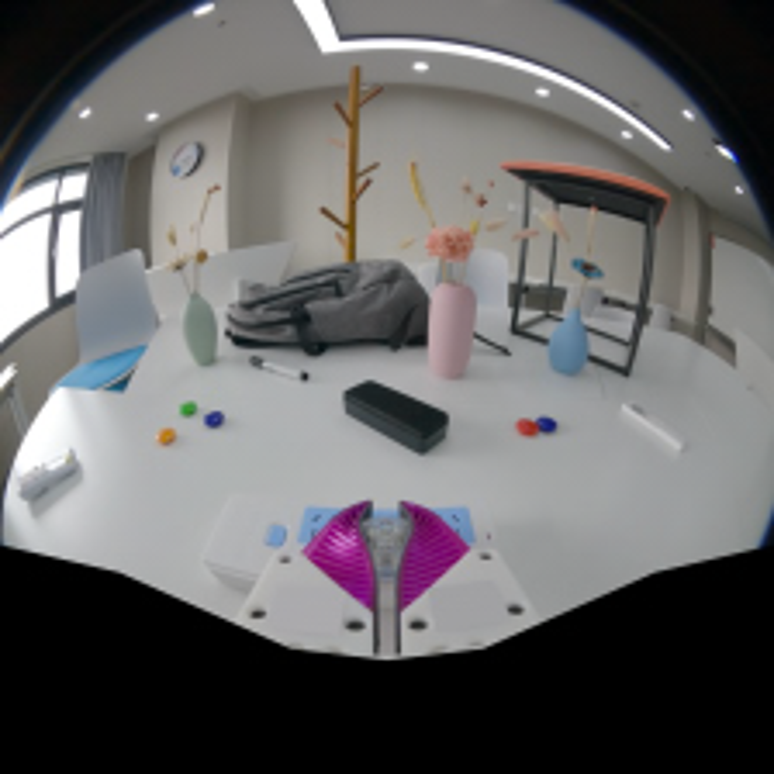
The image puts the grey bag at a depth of 0.589 m.
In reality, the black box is 0.056 m wide.
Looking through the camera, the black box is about 0.335 m away.
